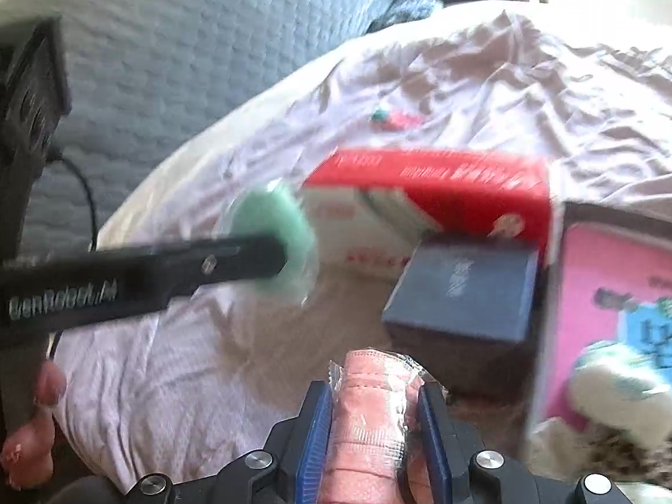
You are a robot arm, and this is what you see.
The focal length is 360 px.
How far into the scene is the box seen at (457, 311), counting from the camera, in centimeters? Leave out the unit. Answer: 17.7
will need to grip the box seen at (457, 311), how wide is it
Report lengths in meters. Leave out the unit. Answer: 0.077
